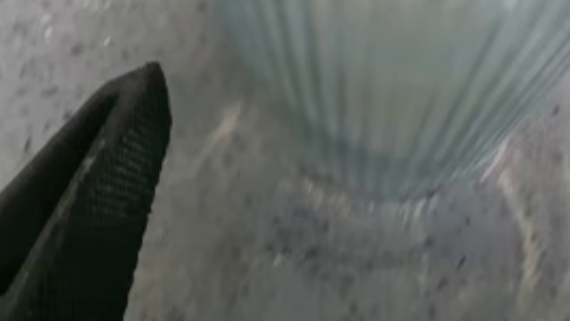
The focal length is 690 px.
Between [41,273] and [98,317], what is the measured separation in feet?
0.05

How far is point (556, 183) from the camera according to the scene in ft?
0.55

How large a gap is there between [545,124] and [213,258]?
3.57 inches

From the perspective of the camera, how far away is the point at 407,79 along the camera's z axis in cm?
9.9

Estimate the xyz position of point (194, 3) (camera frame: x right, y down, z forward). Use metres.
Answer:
(-0.024, -0.044, 0.193)

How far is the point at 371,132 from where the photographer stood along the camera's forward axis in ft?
0.40

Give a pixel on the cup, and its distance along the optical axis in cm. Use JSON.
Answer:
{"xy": [428, 41], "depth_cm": 8.8}

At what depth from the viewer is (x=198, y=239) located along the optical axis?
0.17 metres

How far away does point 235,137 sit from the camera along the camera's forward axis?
0.18 m

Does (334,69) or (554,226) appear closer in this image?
(334,69)

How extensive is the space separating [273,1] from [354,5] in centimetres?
1.5

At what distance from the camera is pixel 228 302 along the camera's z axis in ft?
0.54

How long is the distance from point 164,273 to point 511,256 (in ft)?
0.27

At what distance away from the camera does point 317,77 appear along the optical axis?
4.26 inches

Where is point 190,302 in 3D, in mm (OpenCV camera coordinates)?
(-21, 33, 164)

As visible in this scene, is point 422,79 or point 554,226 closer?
point 422,79

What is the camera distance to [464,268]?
16.2 cm

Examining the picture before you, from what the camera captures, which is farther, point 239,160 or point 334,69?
point 239,160
